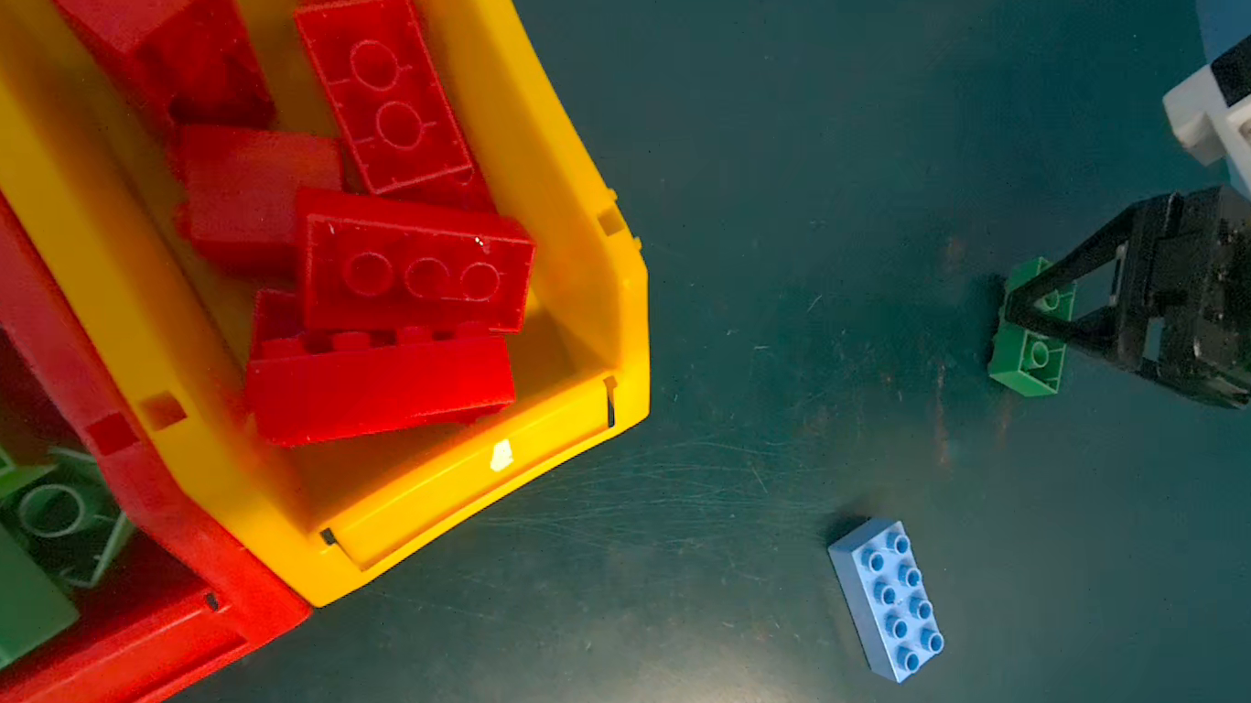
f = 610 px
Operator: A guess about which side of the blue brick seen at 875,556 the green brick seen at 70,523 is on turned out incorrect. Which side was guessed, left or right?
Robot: right
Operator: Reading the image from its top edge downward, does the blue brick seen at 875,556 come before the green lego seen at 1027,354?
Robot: no
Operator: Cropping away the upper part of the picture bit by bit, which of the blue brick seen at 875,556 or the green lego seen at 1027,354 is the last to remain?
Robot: the blue brick
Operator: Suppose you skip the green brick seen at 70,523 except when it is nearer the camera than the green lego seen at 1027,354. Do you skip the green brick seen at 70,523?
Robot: no
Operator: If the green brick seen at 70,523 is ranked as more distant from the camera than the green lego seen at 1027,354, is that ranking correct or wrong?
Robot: wrong
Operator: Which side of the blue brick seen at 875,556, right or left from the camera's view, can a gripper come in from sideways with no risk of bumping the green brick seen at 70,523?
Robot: right
